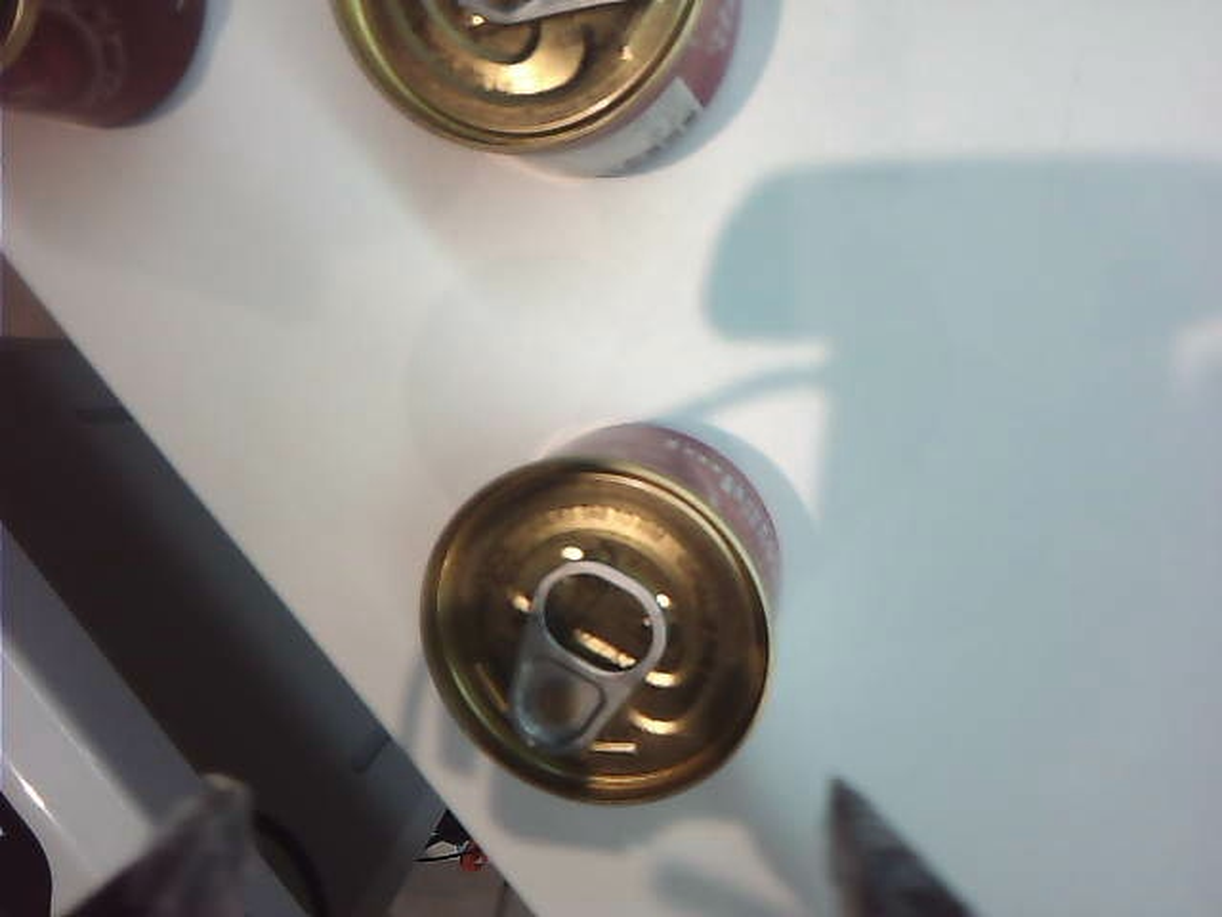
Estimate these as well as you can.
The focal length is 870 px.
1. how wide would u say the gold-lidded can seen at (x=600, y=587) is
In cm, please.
5.1 cm
